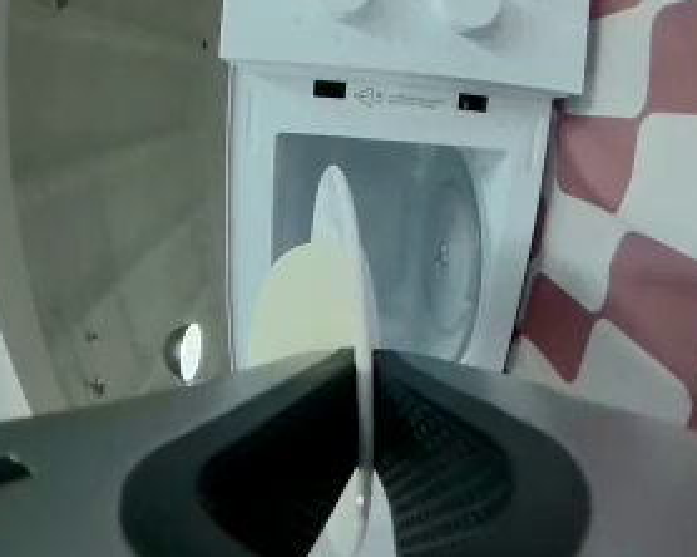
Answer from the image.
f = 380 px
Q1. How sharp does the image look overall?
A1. Slightly blurry and soft

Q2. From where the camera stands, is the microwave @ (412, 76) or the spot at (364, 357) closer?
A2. The spot at (364, 357).

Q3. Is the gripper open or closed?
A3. The gripper is closed around a thin, pale object.

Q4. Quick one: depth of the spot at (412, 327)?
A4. About 56.2 cm.

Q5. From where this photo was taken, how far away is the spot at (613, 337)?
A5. About 22.1 cm.

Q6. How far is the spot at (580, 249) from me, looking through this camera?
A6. About 25.0 cm.

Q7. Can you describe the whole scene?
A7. A dark gripper holds a thin, pale, plate-like object in front of an open white microwave. The image appears turned on its side, with a red and white checked surface on the right and a plain grey-green area on the left.

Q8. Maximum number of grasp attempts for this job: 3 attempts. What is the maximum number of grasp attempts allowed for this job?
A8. 3 attempts

